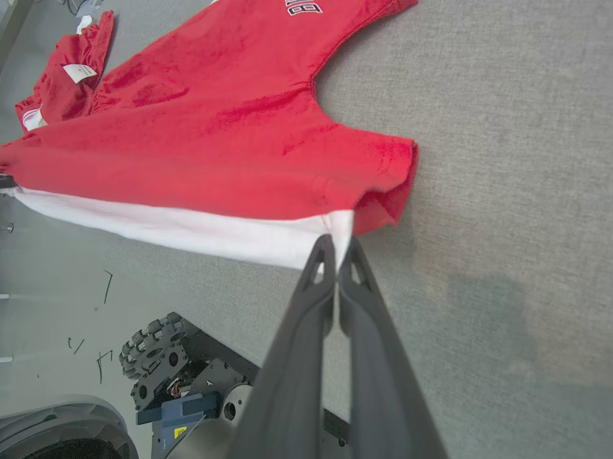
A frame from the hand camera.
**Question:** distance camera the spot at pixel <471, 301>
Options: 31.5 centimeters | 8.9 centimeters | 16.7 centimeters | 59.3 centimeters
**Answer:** 16.7 centimeters

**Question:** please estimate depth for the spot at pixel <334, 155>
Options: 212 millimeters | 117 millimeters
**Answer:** 212 millimeters

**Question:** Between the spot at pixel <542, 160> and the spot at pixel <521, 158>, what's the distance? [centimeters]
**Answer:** 1.0 centimeters

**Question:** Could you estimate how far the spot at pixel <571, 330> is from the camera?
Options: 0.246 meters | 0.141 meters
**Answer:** 0.141 meters

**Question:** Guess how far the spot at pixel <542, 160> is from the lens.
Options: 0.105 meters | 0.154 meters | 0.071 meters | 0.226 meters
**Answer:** 0.154 meters

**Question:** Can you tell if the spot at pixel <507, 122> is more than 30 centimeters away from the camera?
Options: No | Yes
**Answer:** No

